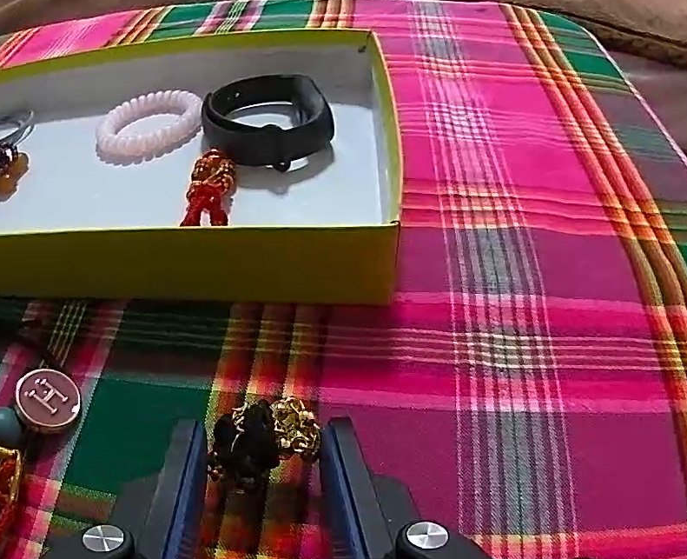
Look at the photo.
distance camera to the point at 69,149 ... 233 mm
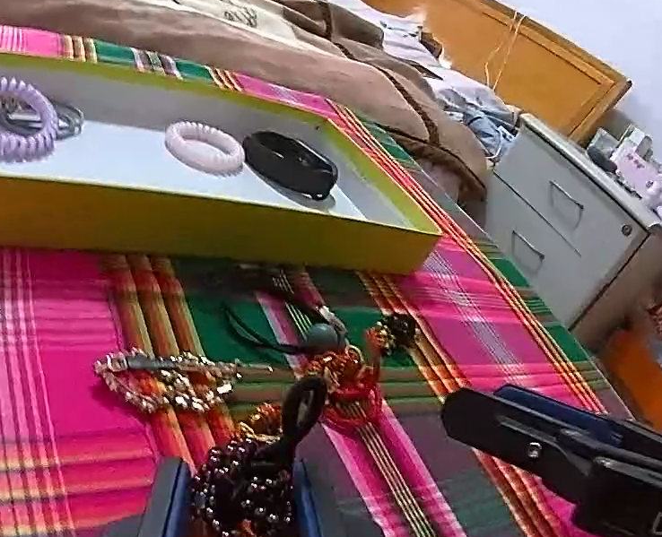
distance camera to the point at 228,432 ... 176 mm
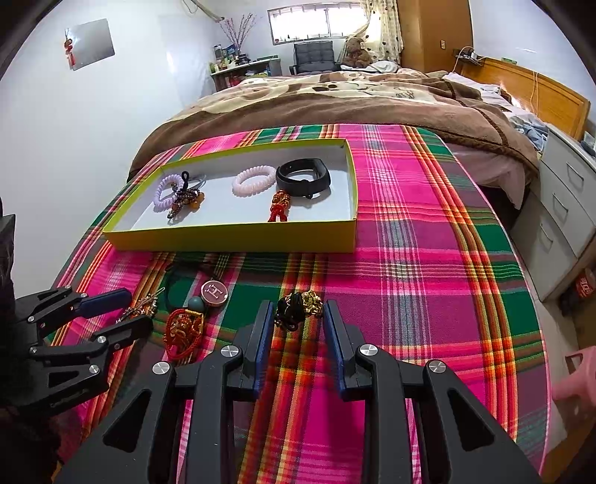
distance camera to the point at 112,261 ... 211 mm
